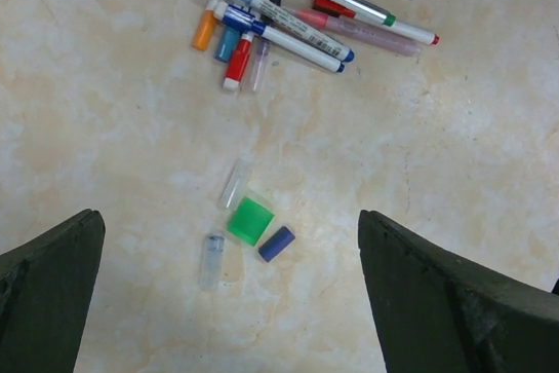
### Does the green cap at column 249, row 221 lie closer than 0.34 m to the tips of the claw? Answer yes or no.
yes

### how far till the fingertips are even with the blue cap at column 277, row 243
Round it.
0.10 m

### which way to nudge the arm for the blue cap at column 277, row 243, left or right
right

